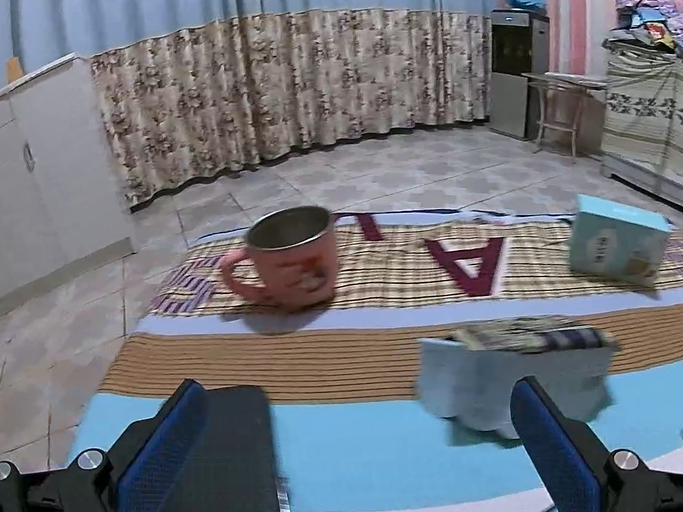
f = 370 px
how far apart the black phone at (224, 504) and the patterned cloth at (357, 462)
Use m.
0.082 metres.

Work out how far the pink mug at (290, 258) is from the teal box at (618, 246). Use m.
0.318 metres.

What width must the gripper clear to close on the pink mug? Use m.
0.103 metres.

